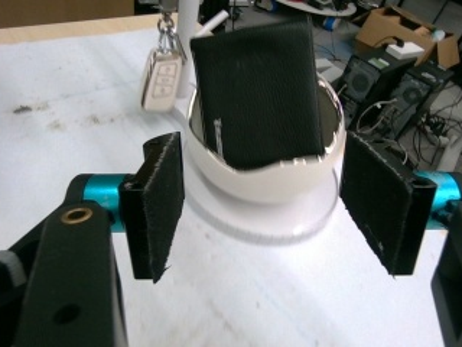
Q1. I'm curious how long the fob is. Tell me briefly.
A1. Lengthwise, the fob comes in at around 6.6 cm.

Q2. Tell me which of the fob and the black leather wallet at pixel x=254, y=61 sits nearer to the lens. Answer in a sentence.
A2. Looking at the fob and the black leather wallet at pixel x=254, y=61, the camera sits closer to the black leather wallet.

